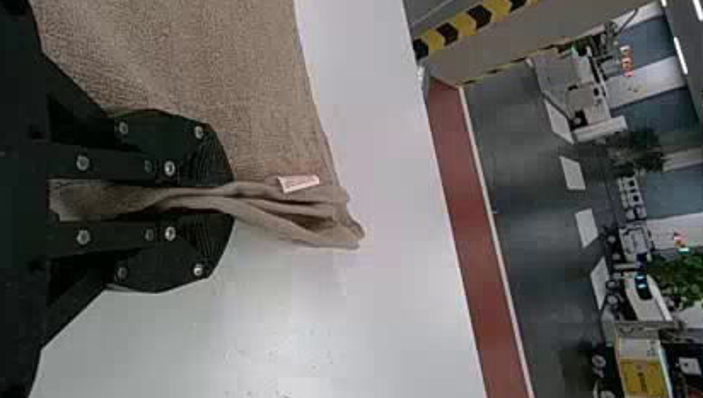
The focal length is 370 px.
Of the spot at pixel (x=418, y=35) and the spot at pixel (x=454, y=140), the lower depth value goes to the spot at pixel (x=418, y=35).
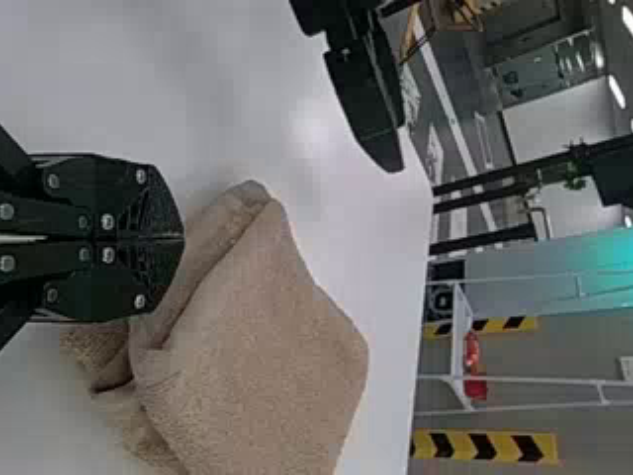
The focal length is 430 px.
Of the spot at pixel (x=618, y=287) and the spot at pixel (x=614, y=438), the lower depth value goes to the spot at pixel (x=614, y=438).
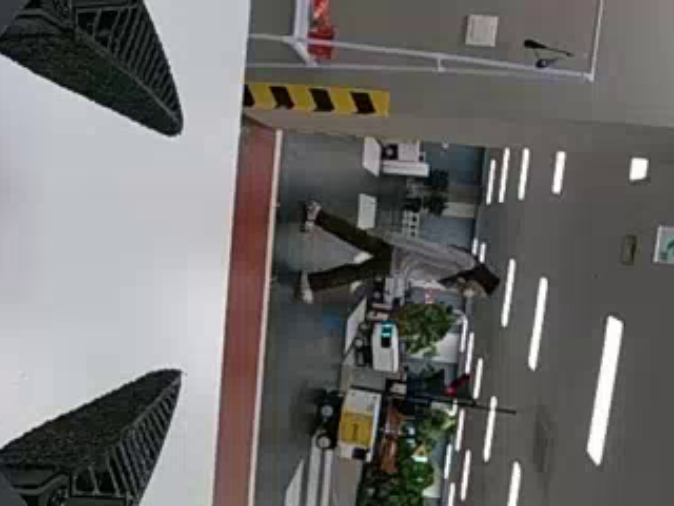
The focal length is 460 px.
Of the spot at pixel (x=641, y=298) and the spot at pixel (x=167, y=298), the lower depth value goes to the spot at pixel (x=167, y=298).
